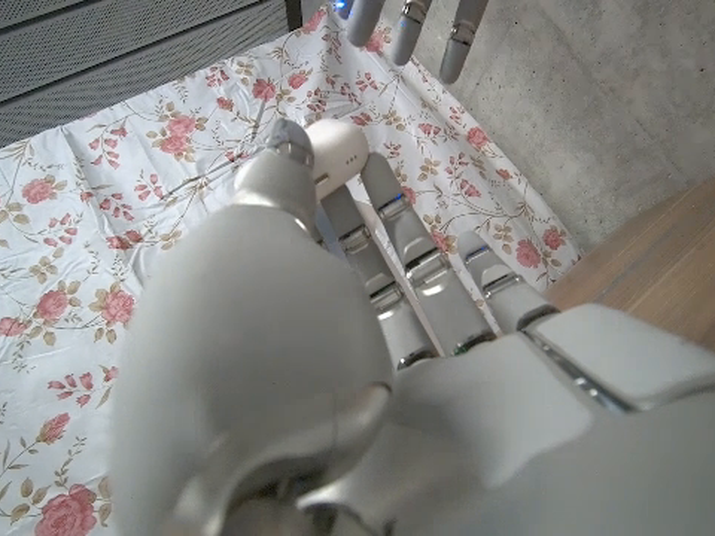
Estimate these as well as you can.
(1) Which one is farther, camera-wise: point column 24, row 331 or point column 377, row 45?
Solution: Point column 377, row 45
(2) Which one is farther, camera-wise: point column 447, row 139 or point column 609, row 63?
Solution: Point column 447, row 139
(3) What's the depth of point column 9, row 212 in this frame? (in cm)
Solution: Around 67.6cm
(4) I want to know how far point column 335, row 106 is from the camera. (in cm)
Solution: Around 84.5cm
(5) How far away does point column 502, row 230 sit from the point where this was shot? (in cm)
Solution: Around 76.3cm
